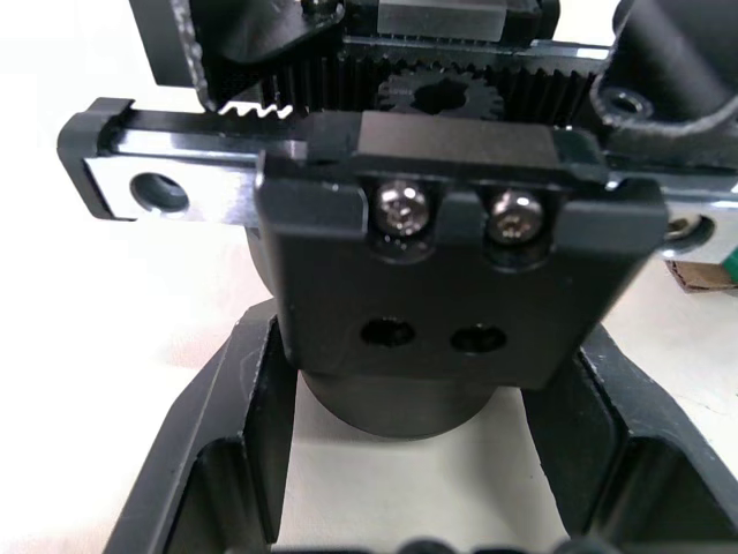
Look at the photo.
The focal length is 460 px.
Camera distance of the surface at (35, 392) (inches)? Approximately 3.8 inches
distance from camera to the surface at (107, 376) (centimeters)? Approximately 9.9 centimeters
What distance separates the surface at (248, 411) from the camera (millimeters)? Approximately 61 millimeters
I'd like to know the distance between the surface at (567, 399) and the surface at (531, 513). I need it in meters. Approximately 0.029 meters
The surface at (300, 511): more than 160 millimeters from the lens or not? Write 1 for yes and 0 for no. 0
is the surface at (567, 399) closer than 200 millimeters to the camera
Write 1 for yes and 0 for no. 1
